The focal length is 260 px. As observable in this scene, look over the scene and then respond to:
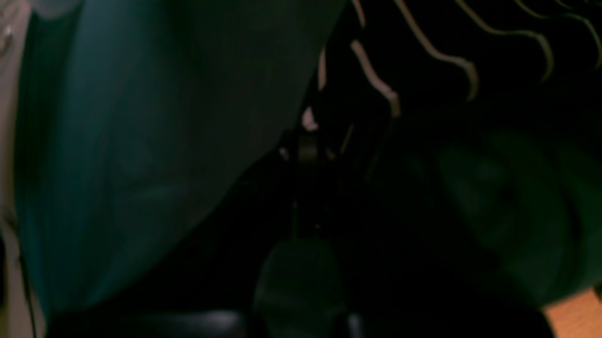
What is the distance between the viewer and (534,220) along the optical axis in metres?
0.200

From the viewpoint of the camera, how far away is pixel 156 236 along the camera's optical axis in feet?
0.728

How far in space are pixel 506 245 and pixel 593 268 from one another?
0.065 meters

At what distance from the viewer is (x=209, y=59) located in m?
0.245

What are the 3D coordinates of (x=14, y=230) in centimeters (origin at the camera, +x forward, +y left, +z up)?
(23.6, 27.7, -5.6)

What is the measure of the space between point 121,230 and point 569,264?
0.369 meters

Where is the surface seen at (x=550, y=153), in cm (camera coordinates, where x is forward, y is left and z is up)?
(20.9, -20.2, 1.5)

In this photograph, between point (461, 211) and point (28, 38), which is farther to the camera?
point (28, 38)

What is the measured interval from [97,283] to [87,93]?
0.182 meters

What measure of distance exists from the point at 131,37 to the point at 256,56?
13.2 cm

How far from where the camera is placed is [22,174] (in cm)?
24.1

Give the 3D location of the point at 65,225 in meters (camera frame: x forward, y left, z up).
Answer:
(0.231, 0.221, -0.050)

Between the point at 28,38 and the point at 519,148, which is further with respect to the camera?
the point at 28,38

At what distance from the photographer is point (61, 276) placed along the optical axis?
8.82 inches

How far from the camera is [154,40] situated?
252 mm

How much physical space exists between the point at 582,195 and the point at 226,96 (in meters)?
0.310

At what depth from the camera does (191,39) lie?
24.9 cm

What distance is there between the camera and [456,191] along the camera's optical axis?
0.210 m

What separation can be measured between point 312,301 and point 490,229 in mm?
154

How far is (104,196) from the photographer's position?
0.761ft
